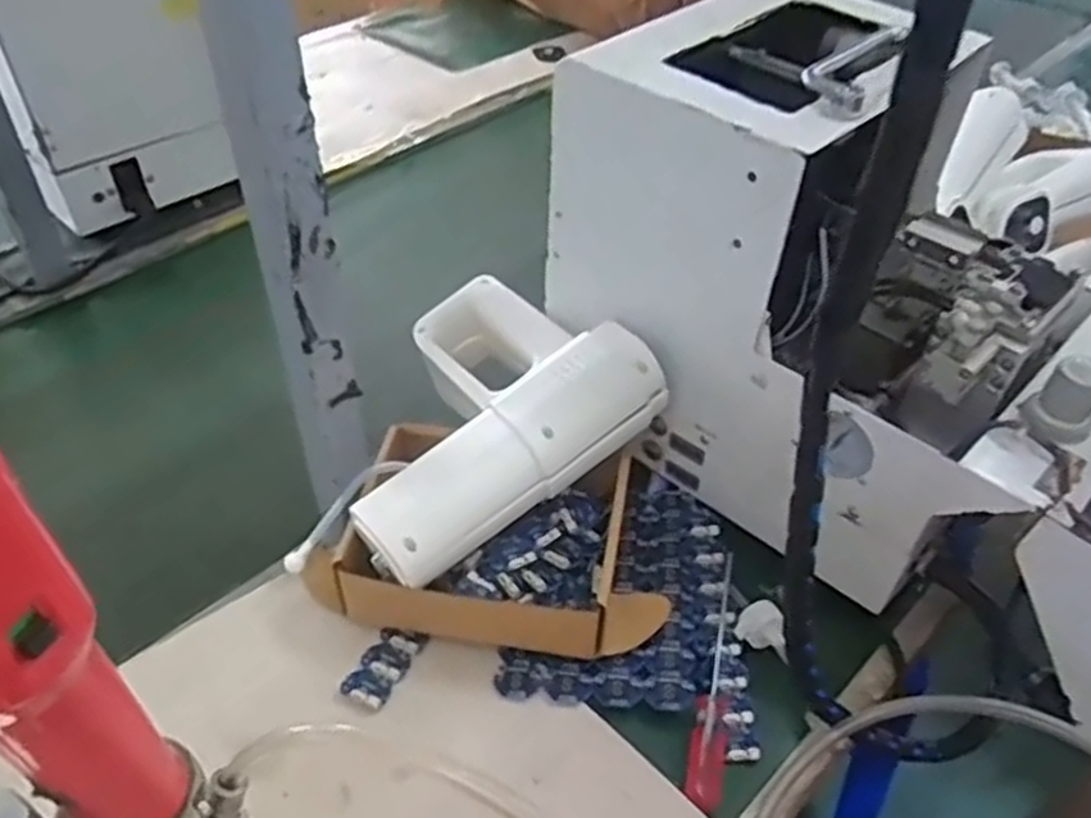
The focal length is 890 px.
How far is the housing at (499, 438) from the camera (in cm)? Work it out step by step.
Edge pixels: (353, 530), (634, 333)
True span ≈ 22.3 cm
Span in pixels = sqrt((634 - 353)^2 + (530 - 333)^2) = 343 px
Depth = focal length * true span / span in pixels = 890 * 22.3 / 343 = 57.9 cm
